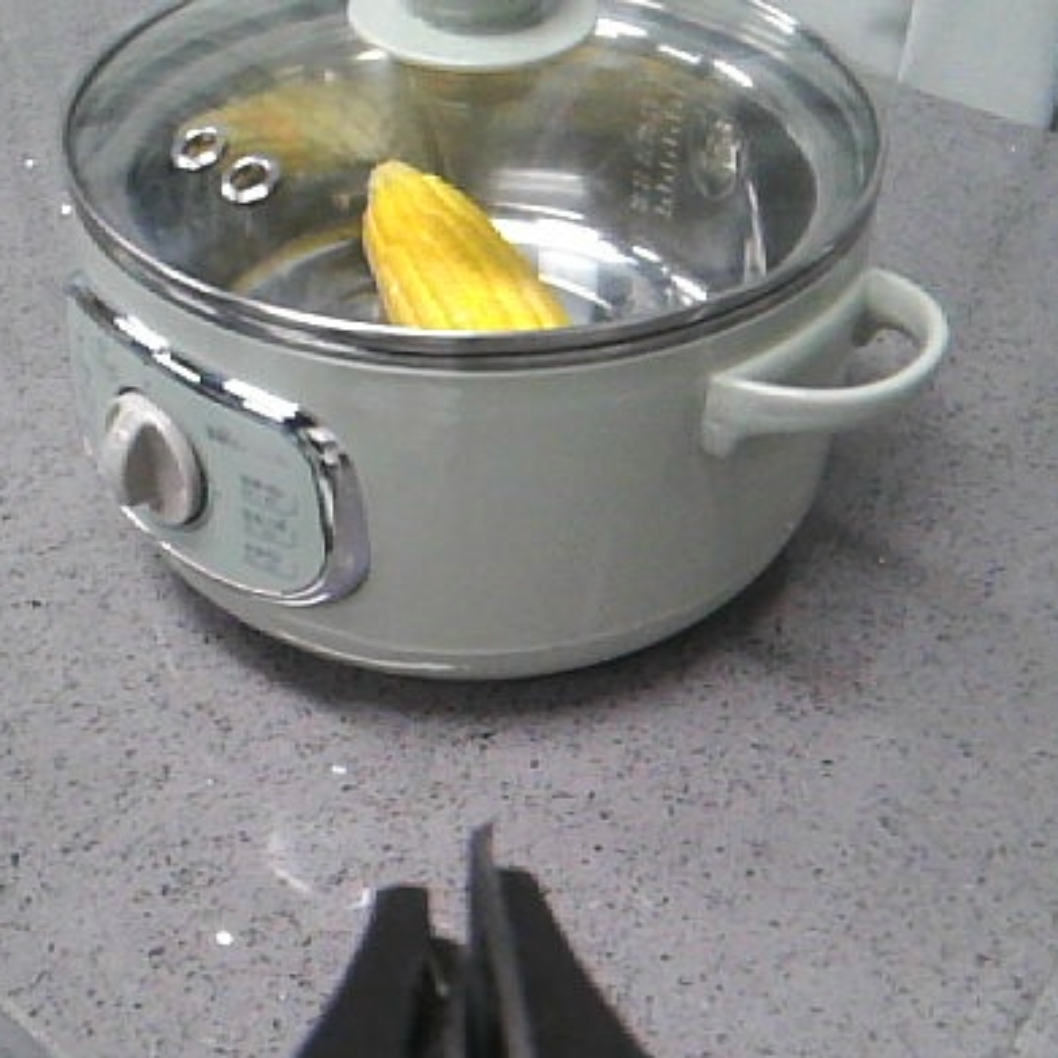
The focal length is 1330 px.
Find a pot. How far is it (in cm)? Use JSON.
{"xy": [423, 501], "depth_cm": 34.4}
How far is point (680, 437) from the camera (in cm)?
34.5
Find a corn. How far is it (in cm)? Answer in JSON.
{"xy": [447, 271], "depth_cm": 42.4}
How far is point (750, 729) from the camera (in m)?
0.414
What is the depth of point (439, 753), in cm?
40.8
